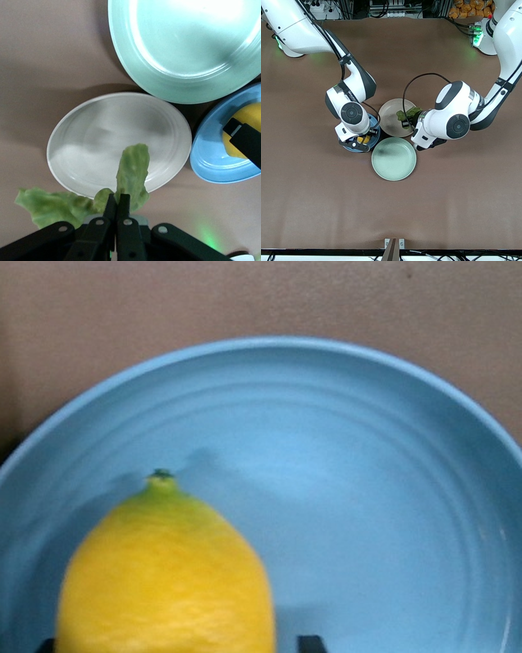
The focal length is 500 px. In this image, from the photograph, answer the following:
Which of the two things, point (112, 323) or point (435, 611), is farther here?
point (435, 611)

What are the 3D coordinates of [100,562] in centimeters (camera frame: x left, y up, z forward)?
(3.9, -2.6, 11.8)

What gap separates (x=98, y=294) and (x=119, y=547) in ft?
0.251

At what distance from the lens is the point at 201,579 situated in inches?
4.61

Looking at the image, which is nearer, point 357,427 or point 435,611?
point 357,427

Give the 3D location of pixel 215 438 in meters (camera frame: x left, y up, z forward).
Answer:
(0.014, 0.005, 0.151)

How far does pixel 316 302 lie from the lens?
0.157m

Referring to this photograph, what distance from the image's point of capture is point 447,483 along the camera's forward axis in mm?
163

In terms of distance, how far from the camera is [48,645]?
13.9 centimetres

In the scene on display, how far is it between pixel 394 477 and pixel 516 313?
6.6cm

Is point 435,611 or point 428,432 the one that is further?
point 435,611

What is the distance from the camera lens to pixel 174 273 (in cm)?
14.8

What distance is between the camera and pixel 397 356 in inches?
6.43

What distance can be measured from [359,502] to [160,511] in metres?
0.069

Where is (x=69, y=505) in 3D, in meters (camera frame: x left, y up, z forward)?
(0.057, -0.015, 0.144)

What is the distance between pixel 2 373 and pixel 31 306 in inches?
0.86

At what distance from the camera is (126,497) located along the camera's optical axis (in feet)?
0.490

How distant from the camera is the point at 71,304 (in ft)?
0.475

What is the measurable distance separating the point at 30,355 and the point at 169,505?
66 millimetres

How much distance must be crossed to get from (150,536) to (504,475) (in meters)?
0.109

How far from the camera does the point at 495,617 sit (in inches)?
6.87
